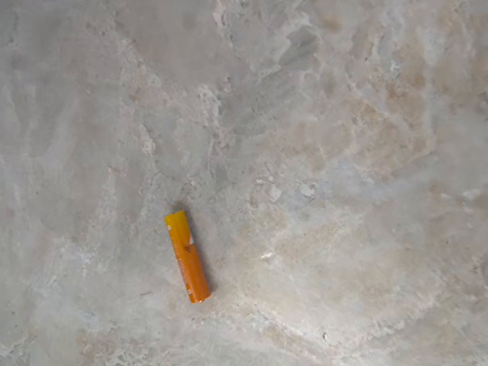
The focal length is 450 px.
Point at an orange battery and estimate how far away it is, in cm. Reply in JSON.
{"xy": [178, 227], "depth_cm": 22.0}
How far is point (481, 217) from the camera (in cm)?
17.9
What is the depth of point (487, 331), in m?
0.183
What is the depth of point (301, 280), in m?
0.210
